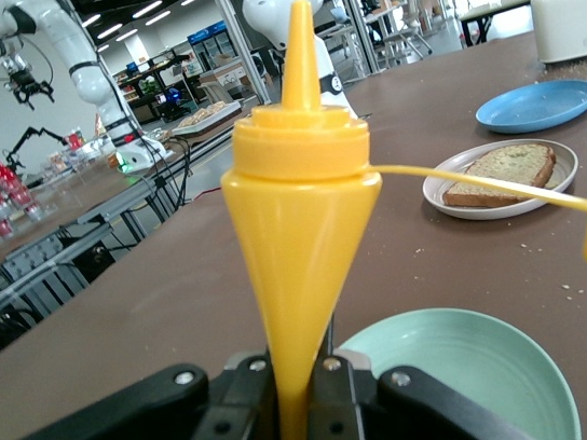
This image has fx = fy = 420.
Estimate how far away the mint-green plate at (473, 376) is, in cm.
32.4
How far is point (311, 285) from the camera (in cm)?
11.0
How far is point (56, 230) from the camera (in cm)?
131.1
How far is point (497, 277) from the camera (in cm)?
41.9
